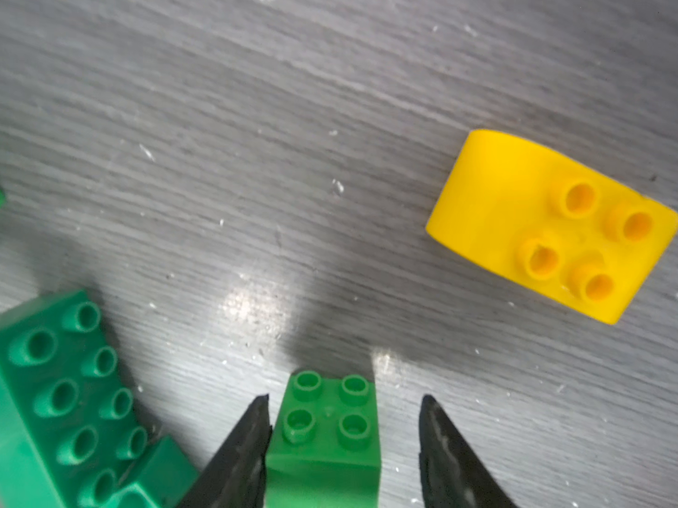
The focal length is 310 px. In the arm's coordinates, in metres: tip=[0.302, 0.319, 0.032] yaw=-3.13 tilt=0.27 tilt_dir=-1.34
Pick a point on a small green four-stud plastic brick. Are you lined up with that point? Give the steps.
Small green four-stud plastic brick: pixel (327, 432)
Going straight down, the gripper lands at: (352, 410)
Error right in the image ≈ -0.006 m
Error up in the image ≈ 0.000 m
Image right, in the arm's axes = (cos(yaw), sin(yaw)) = (cos(-3.13), sin(-3.13)) = (-1.000, -0.012)
Image up, in the arm's axes = (-sin(yaw), cos(yaw)) = (0.012, -1.000)
Move = error right · image right + error up · image up = -0.006 · (-1.000, -0.012) + 0.000 · (0.012, -1.000) = (0.006, 0.000) m
Goal = tip + move = (0.302, 0.319) + (0.006, 0.000) = (0.308, 0.319) m
Distance to move = √(0.006² + 0.000²) = 0.006 m
Lined up (within 0.02 m)? 0.006 < 0.02, so yes
